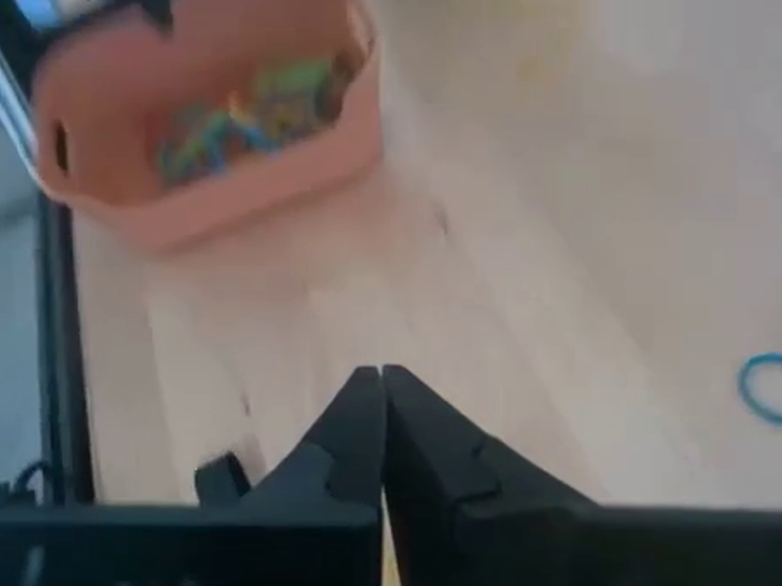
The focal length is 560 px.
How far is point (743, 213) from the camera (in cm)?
27.9
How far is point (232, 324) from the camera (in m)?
0.33
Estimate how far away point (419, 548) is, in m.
0.07
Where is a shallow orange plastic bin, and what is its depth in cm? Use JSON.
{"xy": [127, 71], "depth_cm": 38.4}
